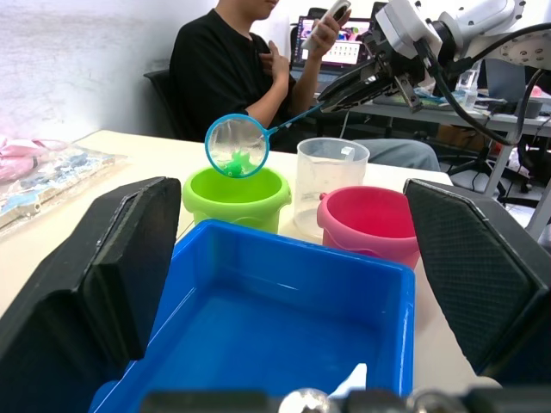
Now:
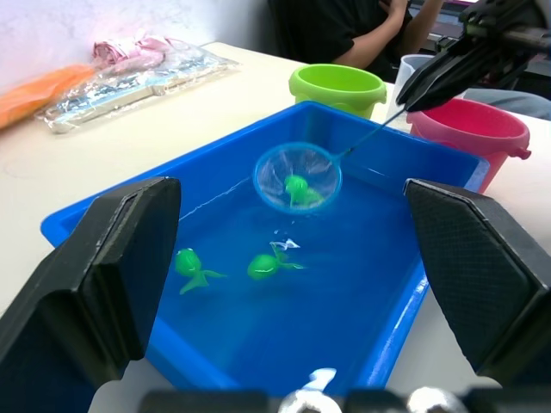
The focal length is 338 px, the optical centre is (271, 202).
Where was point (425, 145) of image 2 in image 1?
[344, 259]
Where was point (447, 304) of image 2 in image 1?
on the gripper
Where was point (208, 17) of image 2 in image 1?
[87, 108]
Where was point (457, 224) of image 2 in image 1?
on the gripper
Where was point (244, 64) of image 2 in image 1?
[135, 154]
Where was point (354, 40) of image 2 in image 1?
[247, 109]
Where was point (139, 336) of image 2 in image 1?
on the gripper
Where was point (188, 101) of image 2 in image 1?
[69, 217]
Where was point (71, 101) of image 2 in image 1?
out of view
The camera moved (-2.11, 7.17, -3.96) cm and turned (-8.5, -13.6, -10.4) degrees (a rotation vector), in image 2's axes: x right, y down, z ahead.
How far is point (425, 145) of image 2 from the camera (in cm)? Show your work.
In image 1: (344, 259)
Lens distortion: small
With the camera's turn undone = (344, 259) rotated by (8.5, 13.6, 10.4) degrees = (424, 231)
Parallax in y = 231 - 145 = 86 px
Pixels from centre = 231 - 202 = 29 px
Depth = (focal length · move down - pixels from centre · move ahead) / parallax = (338 · 7.17 - 29 · (-3.96)) / 86 = (2423.46 - (-114.84)) / 86 = 2538.3 / 86 = 29.5 cm
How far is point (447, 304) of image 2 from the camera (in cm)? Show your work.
In image 1: it moves with the camera, so can't triangulate
Estimated depth ≈ 7.6 cm
